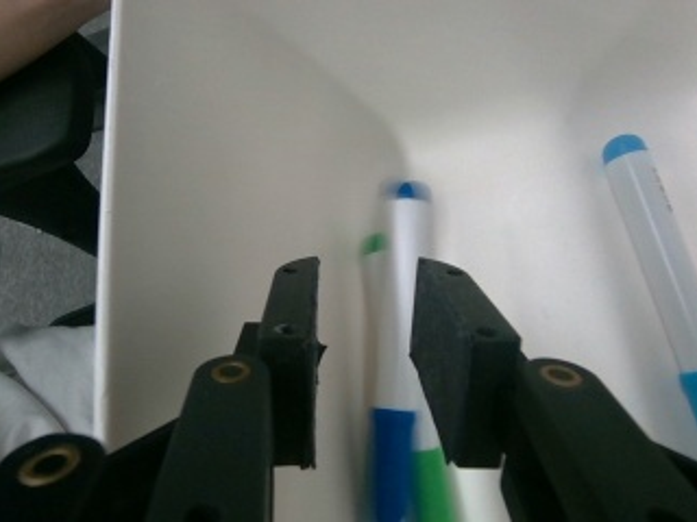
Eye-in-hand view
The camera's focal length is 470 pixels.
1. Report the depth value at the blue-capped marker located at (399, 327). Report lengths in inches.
From the lens, the blue-capped marker located at (399, 327) is about 7.4 inches away.
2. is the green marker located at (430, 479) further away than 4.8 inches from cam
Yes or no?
Yes.
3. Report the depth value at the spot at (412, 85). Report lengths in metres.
The distance between the lens and the spot at (412, 85) is 0.183 metres.
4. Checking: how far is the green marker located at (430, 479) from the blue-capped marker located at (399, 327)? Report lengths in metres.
From the green marker located at (430, 479) to the blue-capped marker located at (399, 327) it is 0.056 metres.
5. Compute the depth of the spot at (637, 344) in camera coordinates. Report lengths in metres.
The estimated depth of the spot at (637, 344) from the camera is 0.175 metres.
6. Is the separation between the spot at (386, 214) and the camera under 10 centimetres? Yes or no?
No.
